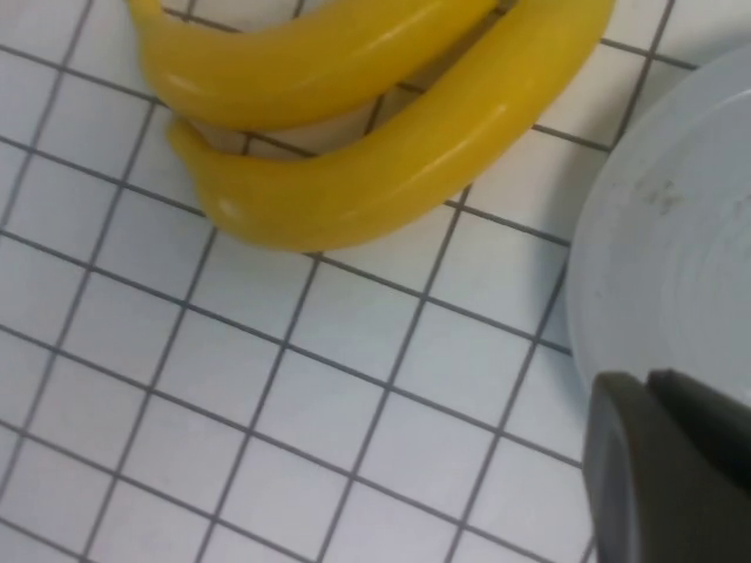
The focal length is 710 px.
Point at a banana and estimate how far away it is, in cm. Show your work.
Pixel: (343, 198)
Opposite edges: (203, 205), (574, 74)
Span in the image = √((574 − 203)² + (205 − 74)²) = 393 px
True span ≈ 15.1 cm
Distance = focal length × true span ÷ span in the image = 710 × 15.1 ÷ 393 = 27.3 cm
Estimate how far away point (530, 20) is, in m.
0.266
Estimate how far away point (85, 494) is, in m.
0.323
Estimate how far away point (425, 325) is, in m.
0.297
